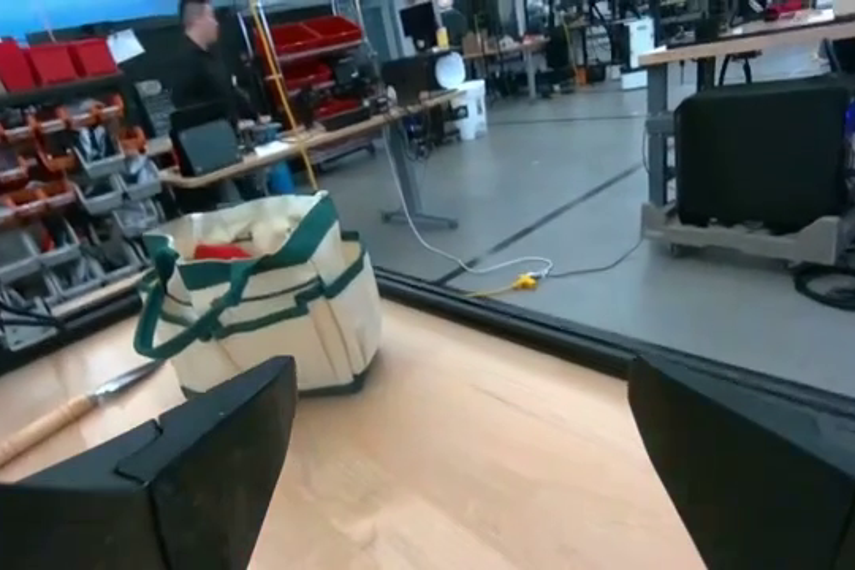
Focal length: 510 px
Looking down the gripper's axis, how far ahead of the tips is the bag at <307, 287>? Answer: About 23.6 cm, forward only.
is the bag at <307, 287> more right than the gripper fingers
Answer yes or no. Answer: No.
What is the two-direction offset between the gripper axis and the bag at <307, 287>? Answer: It's 8.2 cm left and 6.8 cm down.
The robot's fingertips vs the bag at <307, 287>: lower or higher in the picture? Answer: The robot's fingertips are lower in the picture.
